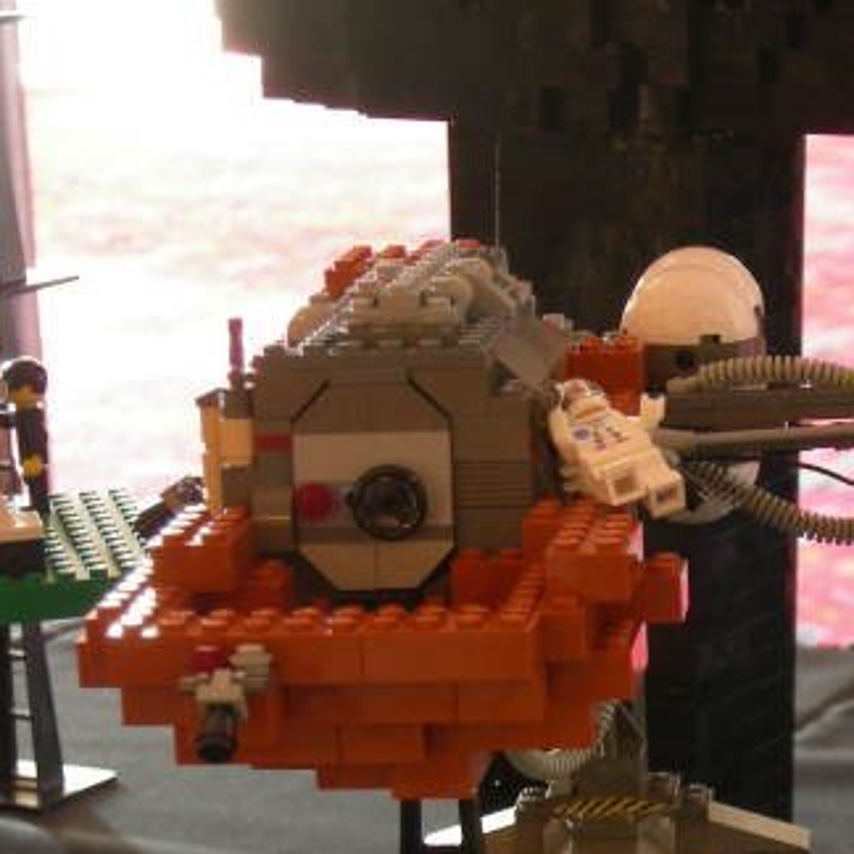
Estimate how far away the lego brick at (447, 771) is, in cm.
71.7
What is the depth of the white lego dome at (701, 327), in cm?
81.2
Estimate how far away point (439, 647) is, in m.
0.67
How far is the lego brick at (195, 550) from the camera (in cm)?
72.7
